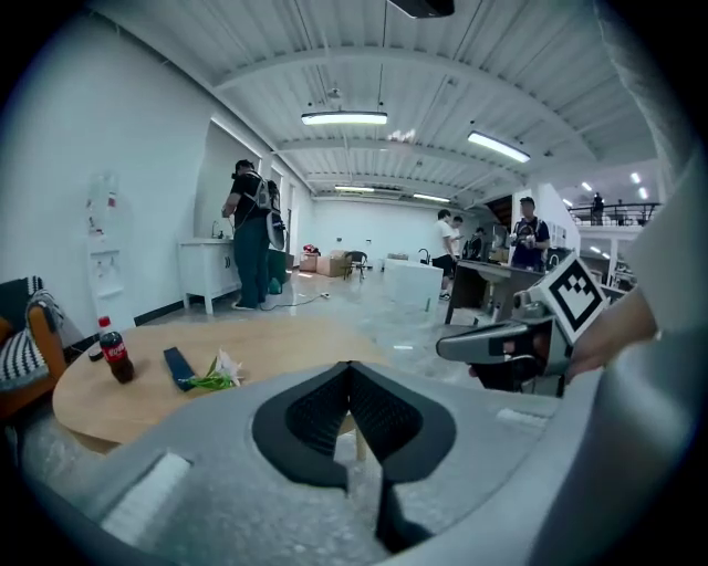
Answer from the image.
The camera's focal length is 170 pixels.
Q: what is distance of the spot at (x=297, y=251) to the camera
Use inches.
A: 197.7 inches or so.
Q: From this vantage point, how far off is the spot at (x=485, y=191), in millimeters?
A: Roughly 3888 millimeters.
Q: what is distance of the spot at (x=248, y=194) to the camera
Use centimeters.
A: The spot at (x=248, y=194) sits about 147.6 centimeters away.
